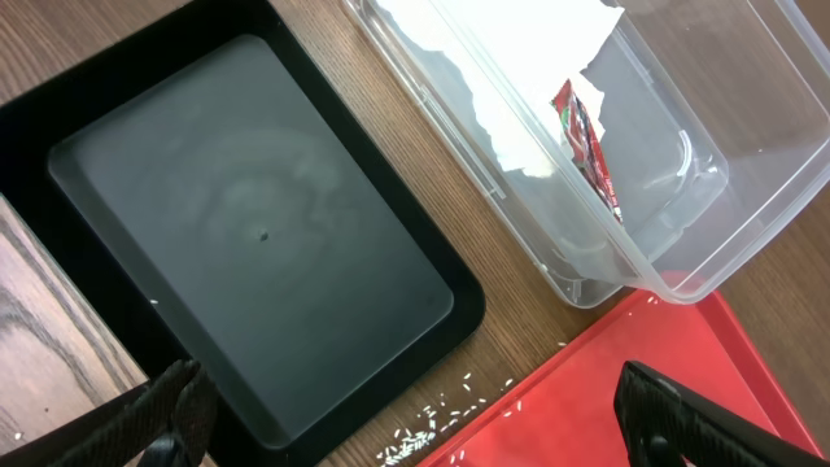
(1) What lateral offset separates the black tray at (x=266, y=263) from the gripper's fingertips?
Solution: Relative to the jaws, the side-to-side position of the black tray at (x=266, y=263) is 4.0 in left.
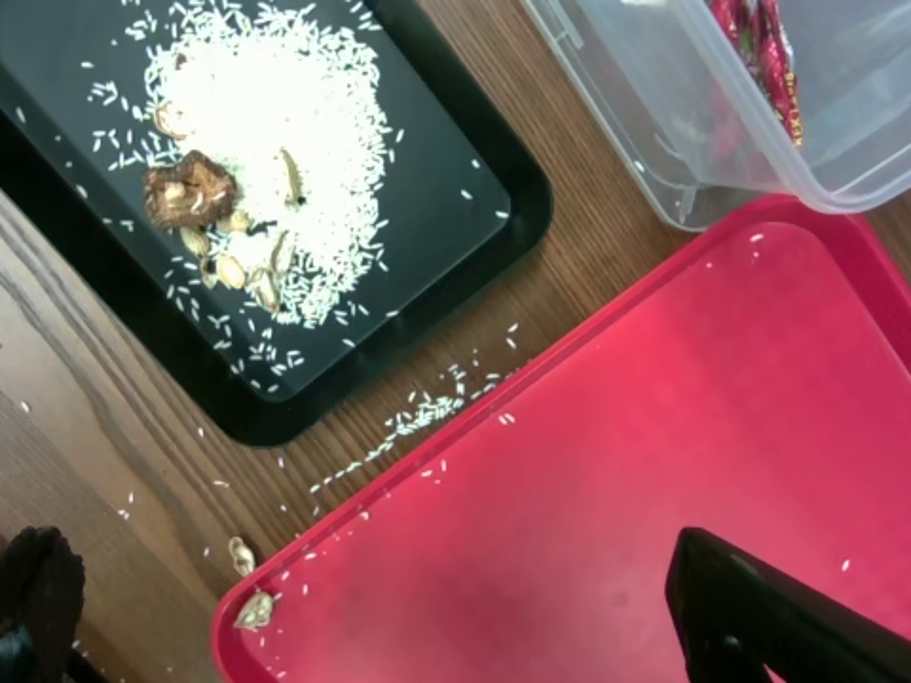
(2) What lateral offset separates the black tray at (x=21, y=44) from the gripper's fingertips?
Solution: Relative to the jaws, the side-to-side position of the black tray at (x=21, y=44) is 6.7 in left.
